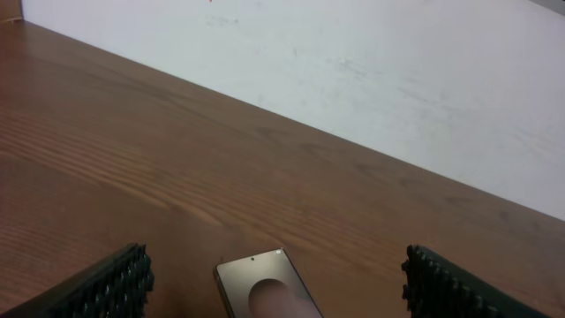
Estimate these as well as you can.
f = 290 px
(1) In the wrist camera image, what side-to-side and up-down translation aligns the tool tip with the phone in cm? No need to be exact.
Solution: Move 2 cm left and 15 cm down to align with the phone.
